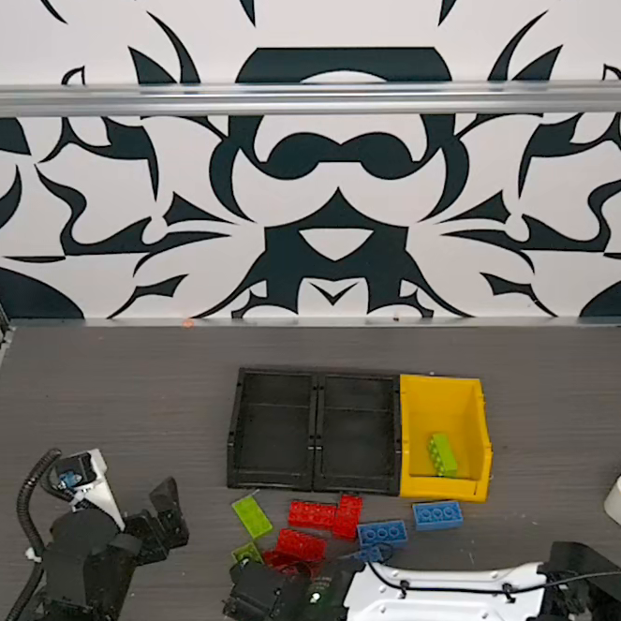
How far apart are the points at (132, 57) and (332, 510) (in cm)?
66.0
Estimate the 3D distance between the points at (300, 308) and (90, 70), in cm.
51.2
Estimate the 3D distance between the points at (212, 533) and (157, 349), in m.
0.403
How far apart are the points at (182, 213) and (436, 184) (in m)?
0.397
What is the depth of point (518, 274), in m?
1.227
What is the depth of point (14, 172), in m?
1.060
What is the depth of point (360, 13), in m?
0.886
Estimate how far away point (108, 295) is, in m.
1.238
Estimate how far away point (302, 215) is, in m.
1.122
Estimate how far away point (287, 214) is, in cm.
111.8
